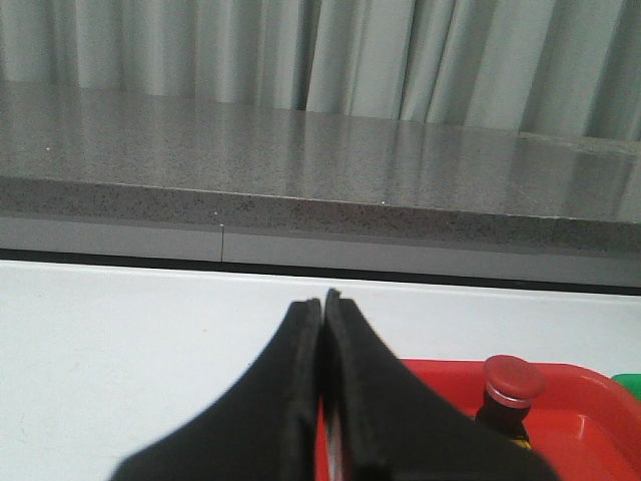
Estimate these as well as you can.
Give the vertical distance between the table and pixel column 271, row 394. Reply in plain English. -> Relative to the table, the height of pixel column 271, row 394 is 0.219 meters.
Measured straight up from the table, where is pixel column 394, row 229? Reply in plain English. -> Relative to the table, the height of pixel column 394, row 229 is 0.066 meters.
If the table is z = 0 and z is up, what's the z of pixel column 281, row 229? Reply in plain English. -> Measured up from the table, pixel column 281, row 229 is at 0.057 meters.
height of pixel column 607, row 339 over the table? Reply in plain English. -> Measured up from the table, pixel column 607, row 339 is at 0.000 meters.
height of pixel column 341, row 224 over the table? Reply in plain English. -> Relative to the table, the height of pixel column 341, row 224 is 0.068 meters.
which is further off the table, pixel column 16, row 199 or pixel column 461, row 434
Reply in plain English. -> Of pixel column 16, row 199 and pixel column 461, row 434, pixel column 461, row 434 is higher.
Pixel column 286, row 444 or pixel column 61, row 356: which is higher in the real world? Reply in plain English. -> Of pixel column 286, row 444 and pixel column 61, row 356, pixel column 286, row 444 is higher.
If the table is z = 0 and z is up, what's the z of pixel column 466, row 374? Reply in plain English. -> Measured up from the table, pixel column 466, row 374 is at 0.027 meters.
